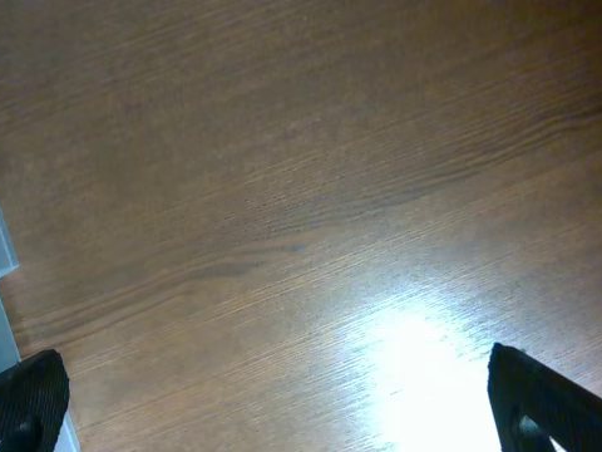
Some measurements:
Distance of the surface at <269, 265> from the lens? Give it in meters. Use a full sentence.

The range from the camera to the surface at <269, 265> is 0.335 m.

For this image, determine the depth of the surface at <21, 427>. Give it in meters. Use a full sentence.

The z-distance from the camera to the surface at <21, 427> is 0.068 m.

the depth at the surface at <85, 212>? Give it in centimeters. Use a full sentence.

The range from the camera to the surface at <85, 212> is 30.4 cm.

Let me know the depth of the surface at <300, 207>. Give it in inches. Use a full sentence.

The surface at <300, 207> has a depth from the camera of 13.3 in.

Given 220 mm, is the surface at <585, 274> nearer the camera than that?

no

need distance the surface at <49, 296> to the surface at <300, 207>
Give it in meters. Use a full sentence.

The 3D distance between the surface at <49, 296> and the surface at <300, 207> comes to 0.212 m.

